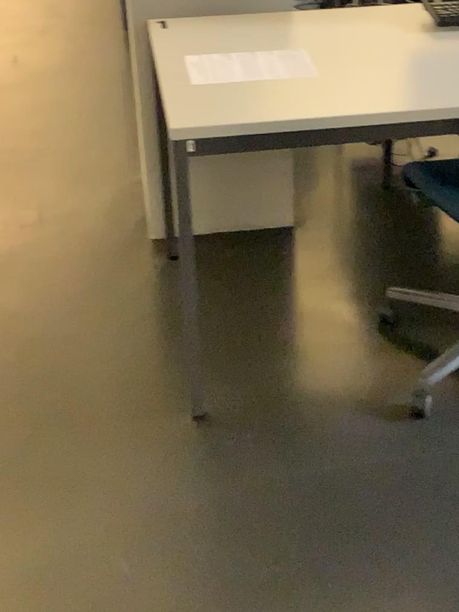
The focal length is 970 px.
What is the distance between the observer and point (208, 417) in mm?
2299

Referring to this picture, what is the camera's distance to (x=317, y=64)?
2.22 m

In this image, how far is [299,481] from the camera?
2.10 metres

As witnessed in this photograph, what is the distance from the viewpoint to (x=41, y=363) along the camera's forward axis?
2508 millimetres

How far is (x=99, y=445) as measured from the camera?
7.33 ft

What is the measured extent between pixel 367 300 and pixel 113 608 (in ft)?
3.86

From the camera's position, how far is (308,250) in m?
2.93

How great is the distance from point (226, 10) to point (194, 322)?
34.3 inches

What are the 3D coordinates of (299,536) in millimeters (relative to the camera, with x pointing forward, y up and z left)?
(1972, -451, -140)

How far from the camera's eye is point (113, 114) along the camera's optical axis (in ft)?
12.9

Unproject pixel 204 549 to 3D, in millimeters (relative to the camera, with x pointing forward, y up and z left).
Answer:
(1957, -470, 47)

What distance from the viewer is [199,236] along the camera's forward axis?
2966 mm

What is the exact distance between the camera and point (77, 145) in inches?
146

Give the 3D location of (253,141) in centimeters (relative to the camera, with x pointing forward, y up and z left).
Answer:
(192, 33, -5)
